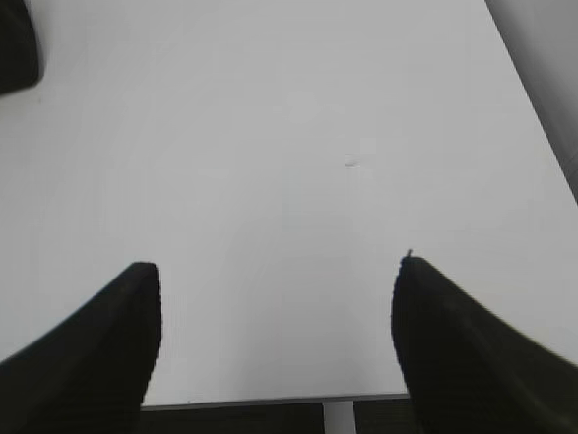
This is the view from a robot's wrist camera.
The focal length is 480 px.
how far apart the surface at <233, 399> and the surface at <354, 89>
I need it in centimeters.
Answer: 27.4 centimeters.
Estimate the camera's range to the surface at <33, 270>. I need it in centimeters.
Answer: 34.6 centimeters.
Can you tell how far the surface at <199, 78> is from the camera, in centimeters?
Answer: 43.4 centimeters.
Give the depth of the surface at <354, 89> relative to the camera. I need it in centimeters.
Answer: 42.7 centimeters.
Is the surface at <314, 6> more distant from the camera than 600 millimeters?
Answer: No.
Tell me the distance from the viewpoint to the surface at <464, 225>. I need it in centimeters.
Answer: 36.0 centimeters.
